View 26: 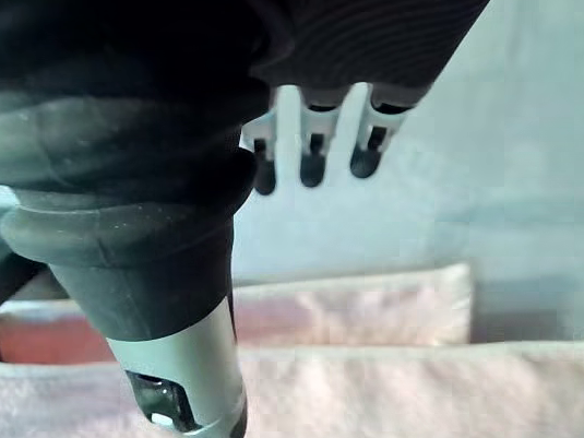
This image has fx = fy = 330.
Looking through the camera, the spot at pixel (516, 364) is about 24.1 cm away.
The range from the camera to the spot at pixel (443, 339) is 25.6 cm.
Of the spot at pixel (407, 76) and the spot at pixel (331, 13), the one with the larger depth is the spot at pixel (407, 76).
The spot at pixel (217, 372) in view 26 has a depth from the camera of 8.3 cm.
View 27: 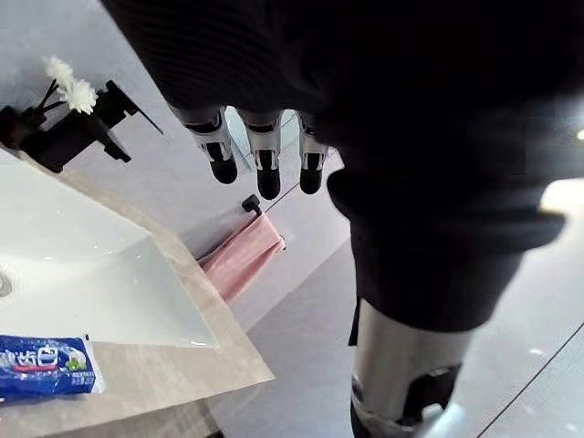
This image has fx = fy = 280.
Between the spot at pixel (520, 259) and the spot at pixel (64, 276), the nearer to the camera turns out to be the spot at pixel (520, 259).
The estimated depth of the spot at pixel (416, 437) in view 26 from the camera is 23.1 cm.
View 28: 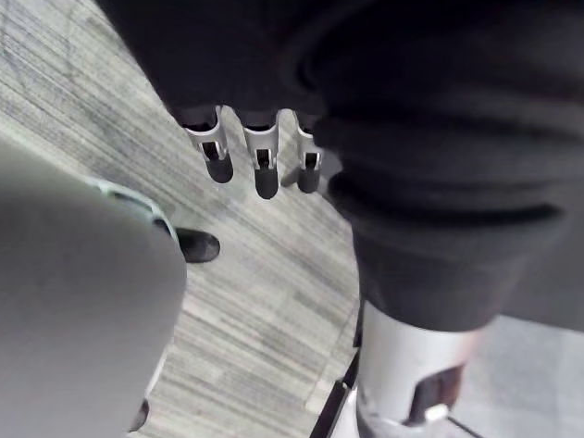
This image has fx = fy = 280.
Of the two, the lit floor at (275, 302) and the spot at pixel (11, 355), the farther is the lit floor at (275, 302).
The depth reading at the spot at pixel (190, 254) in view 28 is 55.8 cm.
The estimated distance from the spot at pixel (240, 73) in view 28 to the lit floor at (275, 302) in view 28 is 65.1 cm.
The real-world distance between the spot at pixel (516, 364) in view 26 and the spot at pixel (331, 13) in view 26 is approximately 27.5 cm.
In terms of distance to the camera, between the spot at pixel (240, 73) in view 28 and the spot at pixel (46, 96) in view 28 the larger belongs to the spot at pixel (46, 96) in view 28.
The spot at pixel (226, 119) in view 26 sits 5.7 cm from the camera.
